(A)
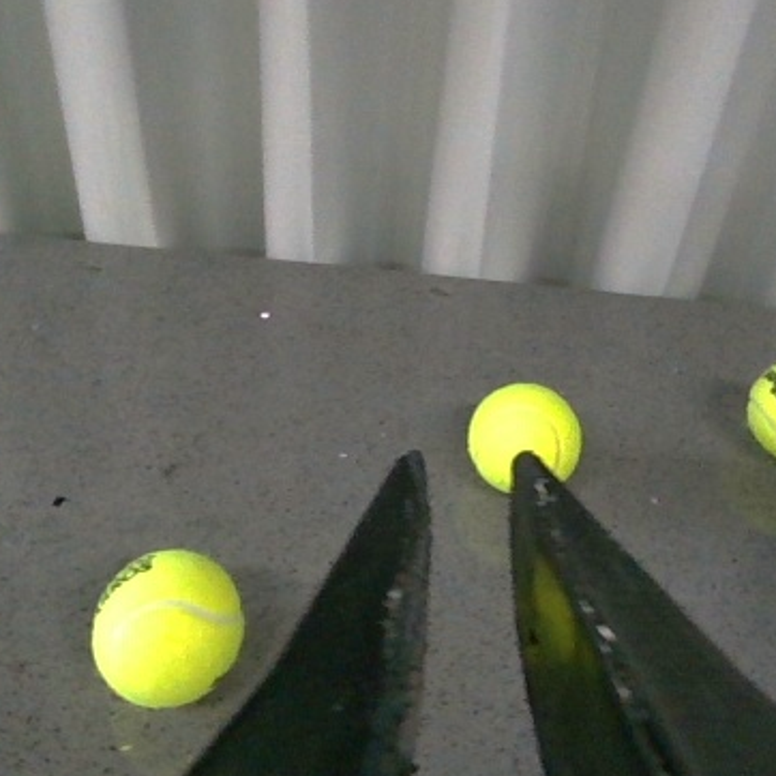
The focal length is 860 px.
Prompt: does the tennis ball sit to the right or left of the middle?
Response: left

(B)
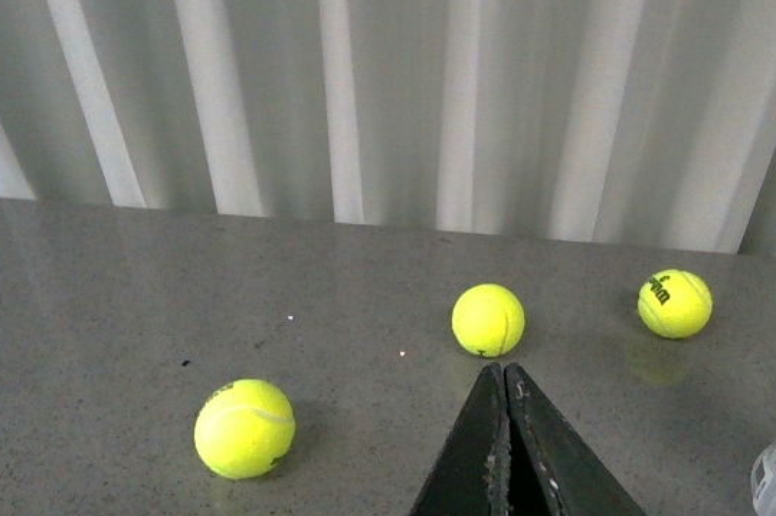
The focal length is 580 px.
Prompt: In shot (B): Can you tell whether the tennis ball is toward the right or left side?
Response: left

